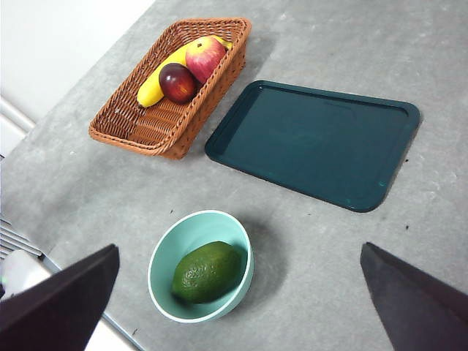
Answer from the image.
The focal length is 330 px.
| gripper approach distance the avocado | 178 mm |
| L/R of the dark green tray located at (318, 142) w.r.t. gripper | right |
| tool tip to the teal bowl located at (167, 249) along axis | 220 mm |
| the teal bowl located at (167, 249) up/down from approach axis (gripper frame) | 147 mm down |
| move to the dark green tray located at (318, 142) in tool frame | 105 mm to the right, 48 mm down, 322 mm forward |
